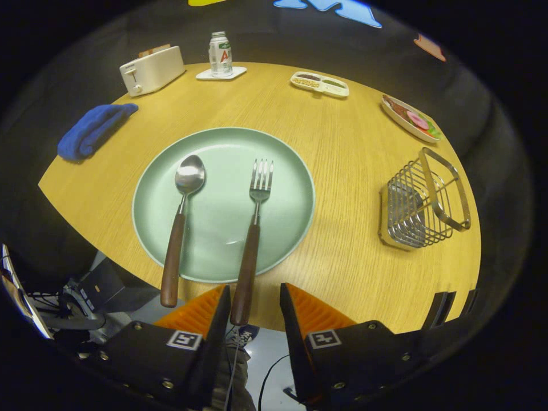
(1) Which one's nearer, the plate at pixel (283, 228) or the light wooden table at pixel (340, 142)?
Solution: The plate
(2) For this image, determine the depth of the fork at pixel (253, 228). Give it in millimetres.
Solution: Roughly 181 millimetres
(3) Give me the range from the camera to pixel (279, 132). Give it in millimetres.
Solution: Roughly 279 millimetres
